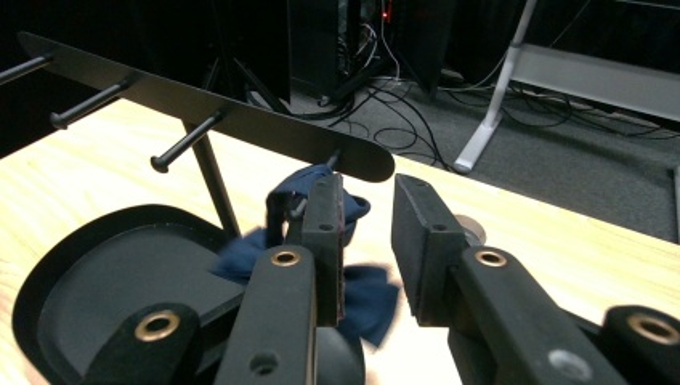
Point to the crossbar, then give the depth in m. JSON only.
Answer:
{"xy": [242, 113], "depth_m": 0.166}

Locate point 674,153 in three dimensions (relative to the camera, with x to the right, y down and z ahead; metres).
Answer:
(1.396, -0.163, 1.445)

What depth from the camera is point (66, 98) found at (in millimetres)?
968

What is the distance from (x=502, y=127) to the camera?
1.588 meters

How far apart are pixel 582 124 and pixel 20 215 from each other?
1.948 meters

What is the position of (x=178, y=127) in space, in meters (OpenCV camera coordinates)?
(-0.230, -0.093, 0.498)

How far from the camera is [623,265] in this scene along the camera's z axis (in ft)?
1.049

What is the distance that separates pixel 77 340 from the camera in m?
0.276

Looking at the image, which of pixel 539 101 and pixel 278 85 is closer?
pixel 278 85

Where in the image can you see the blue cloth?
(292, 188)

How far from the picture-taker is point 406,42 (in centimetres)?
170.9

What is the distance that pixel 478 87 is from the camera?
1.793 metres

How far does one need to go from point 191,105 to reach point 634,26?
1847mm

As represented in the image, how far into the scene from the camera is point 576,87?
1.314m

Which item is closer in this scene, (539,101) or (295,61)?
(295,61)

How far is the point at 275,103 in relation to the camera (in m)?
1.407

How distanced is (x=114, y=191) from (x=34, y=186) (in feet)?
0.333

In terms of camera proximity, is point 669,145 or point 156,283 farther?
point 669,145

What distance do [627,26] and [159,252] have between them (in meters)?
1.852
